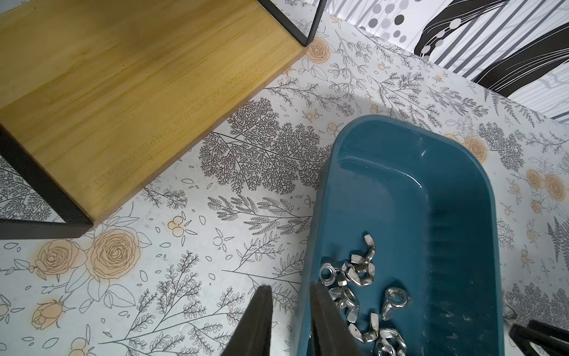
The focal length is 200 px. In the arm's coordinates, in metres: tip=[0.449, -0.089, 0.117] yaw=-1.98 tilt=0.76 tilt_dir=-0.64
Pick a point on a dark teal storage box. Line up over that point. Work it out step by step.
Dark teal storage box: at (406, 188)
Spot straight below the gripper: (264, 263)
Offset right in the picture ≈ 0.168 m
Offset up in the picture ≈ 0.076 m
Picture right, in the arm's axes = (cos(yaw), sin(yaw)) = (cos(-1.98), sin(-1.98)) = (-0.398, -0.917)
Picture up, in the arm's axes = (-sin(yaw), cos(yaw)) = (0.917, -0.398)
Move = offset right × picture right + offset up × picture up = 0.168 × (-0.398, -0.917) + 0.076 × (0.917, -0.398) = (0.003, -0.184) m
New position = tip + move = (0.449, -0.089) + (0.003, -0.184) = (0.452, -0.273) m
Length of the move = √(0.003² + (-0.184)²) = 0.184 m
Lined up before the move (within 0.02 m)? 0.184 ≥ 0.02, so no
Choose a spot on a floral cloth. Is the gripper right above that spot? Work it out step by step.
Floral cloth: at (147, 287)
Spot straight below the gripper: (264, 263)
Offset right in the picture ≈ -0.099 m
Offset up in the picture ≈ -0.016 m
Picture right, in the arm's axes = (cos(yaw), sin(yaw)) = (cos(-1.98), sin(-1.98)) = (-0.398, -0.917)
Picture up, in the arm's axes = (-sin(yaw), cos(yaw)) = (0.917, -0.398)
Move = offset right × picture right + offset up × picture up = -0.099 × (-0.398, -0.917) + (-0.016) × (0.917, -0.398) = (0.025, 0.097) m
New position = tip + move = (0.449, -0.089) + (0.025, 0.097) = (0.474, 0.008) m
Length of the move = √(0.025² + 0.097²) = 0.100 m
Lined up (within 0.02 m)? 0.100 ≥ 0.02, so no
